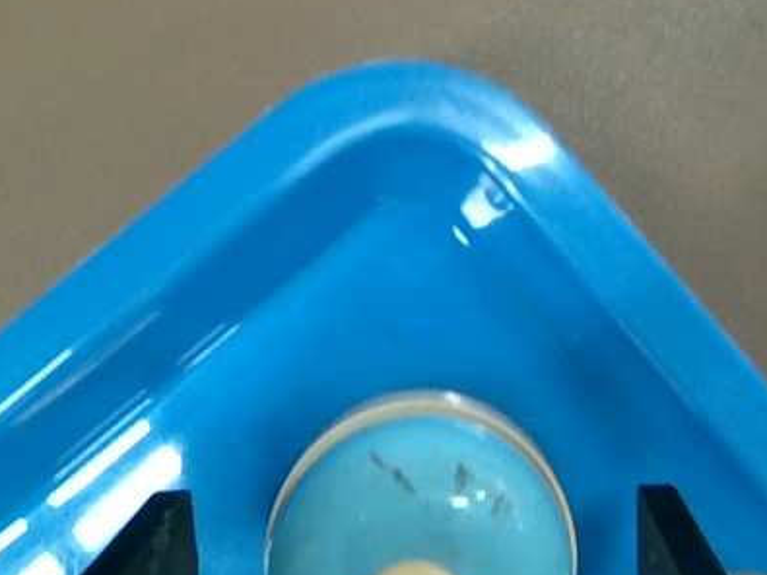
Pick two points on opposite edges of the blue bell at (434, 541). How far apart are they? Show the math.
Real span ≈ 6.1 cm
Endpoints: (265, 541), (575, 541)
Span in the image = 575 - 265 = 310 px
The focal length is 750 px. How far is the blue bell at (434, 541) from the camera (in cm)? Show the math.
Distance from the camera = focal length · real span / span in the image = 750 · 6.1 / 310 = 14.8 cm
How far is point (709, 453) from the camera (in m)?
0.149
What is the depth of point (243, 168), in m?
0.141
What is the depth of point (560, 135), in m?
0.179
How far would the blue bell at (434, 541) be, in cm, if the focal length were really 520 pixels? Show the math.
Distance from the camera = focal length · real span / span in the image = 520 · 6.1 / 310 = 10.2 cm
